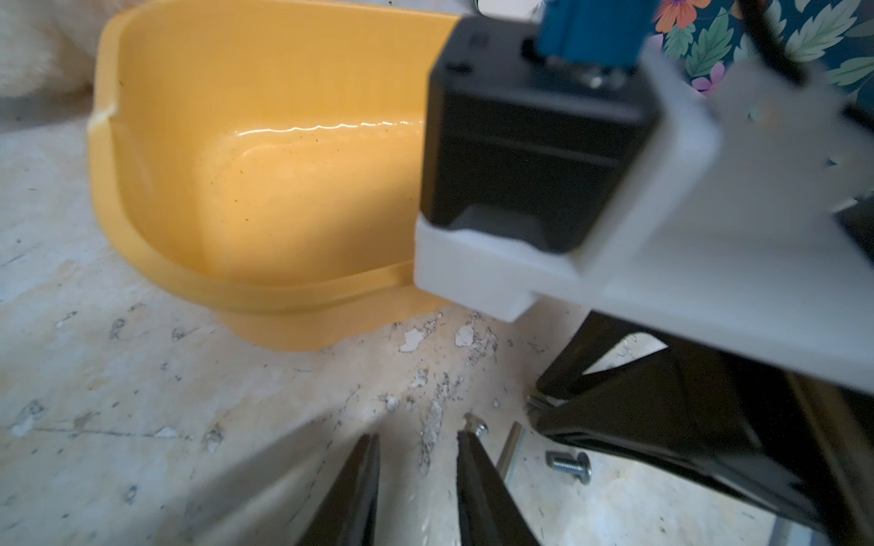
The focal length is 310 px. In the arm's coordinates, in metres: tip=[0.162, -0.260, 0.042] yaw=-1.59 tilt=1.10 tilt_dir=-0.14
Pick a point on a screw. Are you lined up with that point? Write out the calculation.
Screw: at (560, 461)
Where the gripper would land if lowered straight down: (403, 459)
Gap right in the image ≈ 0.070 m
Gap up in the image ≈ 0.000 m
Image right, in the arm's axes = (cos(yaw), sin(yaw)) = (cos(-1.59), sin(-1.59)) = (-0.019, -1.000)
Image up, in the arm's axes = (-sin(yaw), cos(yaw)) = (1.000, -0.019)
Move = gap right × image right + gap up × image up = 0.070 × (-0.019, -1.000) + 0.000 × (1.000, -0.019) = (-0.001, -0.070) m
New position = tip + move = (0.162, -0.260) + (-0.001, -0.070) = (0.161, -0.330) m
Length of the move = √((-0.001)² + (-0.070)²) = 0.070 m
Lined up (within 0.02 m)? 0.070 ≥ 0.02, so no
